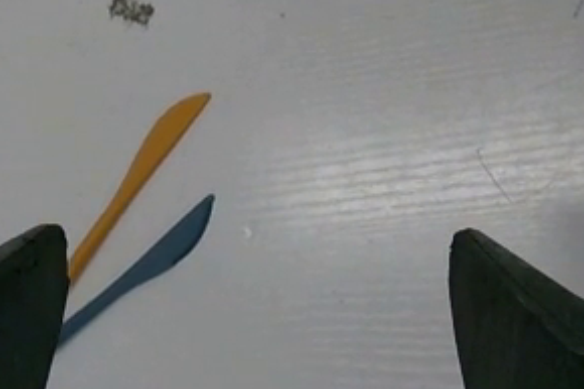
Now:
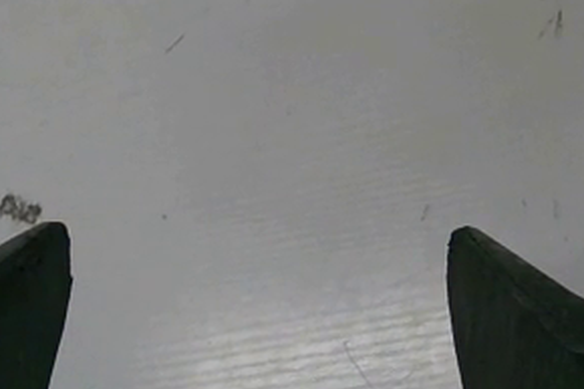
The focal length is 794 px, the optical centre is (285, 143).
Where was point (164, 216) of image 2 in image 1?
[282, 15]
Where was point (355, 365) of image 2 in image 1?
[488, 173]
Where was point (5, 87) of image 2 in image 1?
out of view
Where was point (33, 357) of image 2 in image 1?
on the gripper
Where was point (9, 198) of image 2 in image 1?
out of view
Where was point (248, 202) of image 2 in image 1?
out of view
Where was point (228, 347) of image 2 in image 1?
[350, 152]
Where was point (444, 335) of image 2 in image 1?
out of view
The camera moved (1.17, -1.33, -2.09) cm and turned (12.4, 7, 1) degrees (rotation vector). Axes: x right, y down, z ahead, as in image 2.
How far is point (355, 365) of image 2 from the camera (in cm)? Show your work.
Same point in image 1: (488, 173)
Lens distortion: small
Without the rotation = (488, 173) rotated by (-12.4, -7, -1) degrees = (394, 344)
Disparity in x = 394 − 355 = 39 px
Pixels from centre = 394 − 285 = 109 px
Depth = (focal length × move right − pixels from centre × move ahead) / disparity = (794 × 1.17 − 109 × (-2.09)) / 39 = (928.98 − (-227.81)) / 39 = 1156.79 / 39 = 29.7 cm
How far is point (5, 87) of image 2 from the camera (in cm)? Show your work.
Same point in image 1: out of view, so can't triangulate
Depth ≈ 41.0 cm
